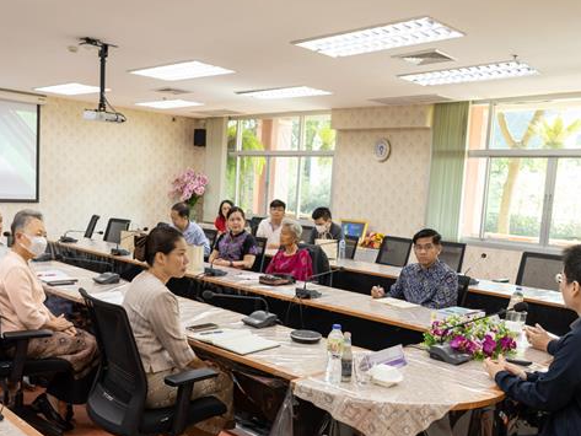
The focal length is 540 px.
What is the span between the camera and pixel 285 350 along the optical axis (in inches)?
102

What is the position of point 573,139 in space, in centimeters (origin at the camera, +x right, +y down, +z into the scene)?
(341, -94, 681)

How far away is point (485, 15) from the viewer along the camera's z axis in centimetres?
385

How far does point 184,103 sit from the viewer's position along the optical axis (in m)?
8.54

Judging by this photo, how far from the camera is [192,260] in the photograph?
15.3ft

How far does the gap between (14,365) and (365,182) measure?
6.47 m

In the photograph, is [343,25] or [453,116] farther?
[453,116]

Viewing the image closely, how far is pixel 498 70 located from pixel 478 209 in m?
2.53

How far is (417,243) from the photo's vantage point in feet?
12.8

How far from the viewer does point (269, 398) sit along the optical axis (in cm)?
303

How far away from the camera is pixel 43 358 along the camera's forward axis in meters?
2.81

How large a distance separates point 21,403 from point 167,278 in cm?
135

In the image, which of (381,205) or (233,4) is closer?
(233,4)

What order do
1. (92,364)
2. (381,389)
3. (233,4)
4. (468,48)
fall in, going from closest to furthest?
1. (381,389)
2. (92,364)
3. (233,4)
4. (468,48)

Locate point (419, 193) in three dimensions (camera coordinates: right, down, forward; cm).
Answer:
(183, -34, 783)

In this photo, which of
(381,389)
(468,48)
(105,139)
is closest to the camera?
(381,389)

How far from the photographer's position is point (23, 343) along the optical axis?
2627mm

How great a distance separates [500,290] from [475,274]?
276cm

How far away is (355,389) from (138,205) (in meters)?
8.44

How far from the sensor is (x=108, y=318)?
2.19 meters

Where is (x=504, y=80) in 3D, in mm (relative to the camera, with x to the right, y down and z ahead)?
(2284, -1470, 6022)

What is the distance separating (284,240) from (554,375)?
9.91 feet

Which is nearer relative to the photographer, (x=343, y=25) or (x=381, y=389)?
(x=381, y=389)
